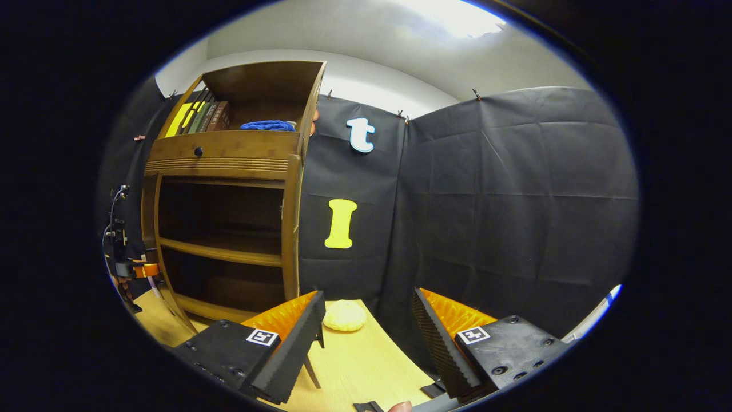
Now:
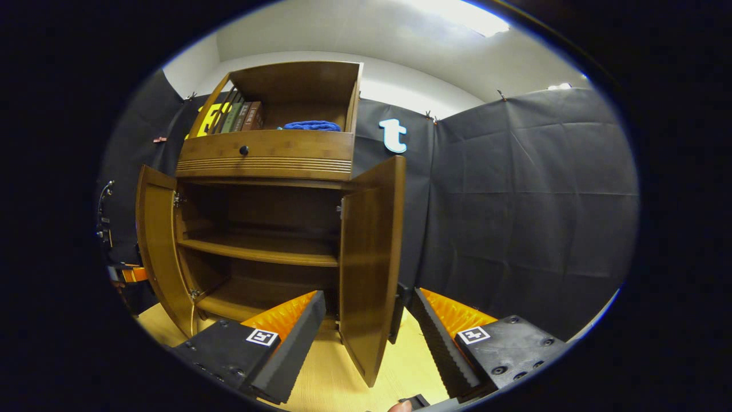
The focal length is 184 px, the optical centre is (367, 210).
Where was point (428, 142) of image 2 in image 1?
[398, 142]
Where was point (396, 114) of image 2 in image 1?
[366, 113]
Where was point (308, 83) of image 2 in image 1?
[274, 82]
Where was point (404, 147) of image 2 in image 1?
[370, 147]
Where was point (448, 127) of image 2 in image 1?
[419, 127]
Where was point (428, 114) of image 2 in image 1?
[399, 114]
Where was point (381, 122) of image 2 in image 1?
[348, 121]
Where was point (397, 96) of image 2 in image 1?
[372, 96]
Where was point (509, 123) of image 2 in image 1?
[481, 123]
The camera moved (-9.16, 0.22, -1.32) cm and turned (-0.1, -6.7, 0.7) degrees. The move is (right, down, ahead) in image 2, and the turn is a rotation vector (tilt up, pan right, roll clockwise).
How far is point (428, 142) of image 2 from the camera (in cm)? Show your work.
Match in image 1: (398, 142)
Lens distortion: too large to triangulate
Depth by eye ≈ 121.3 cm
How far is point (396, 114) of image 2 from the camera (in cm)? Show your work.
Match in image 1: (366, 113)
Lens distortion: too large to triangulate
Depth by eye ≈ 114.5 cm
